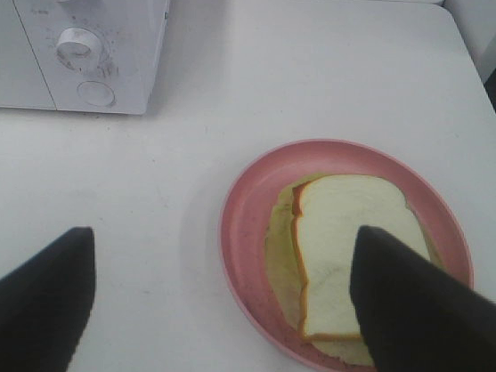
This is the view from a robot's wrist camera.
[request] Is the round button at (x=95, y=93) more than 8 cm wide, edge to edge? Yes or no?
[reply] No.
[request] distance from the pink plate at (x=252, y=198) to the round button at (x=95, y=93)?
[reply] Roughly 18.4 cm.
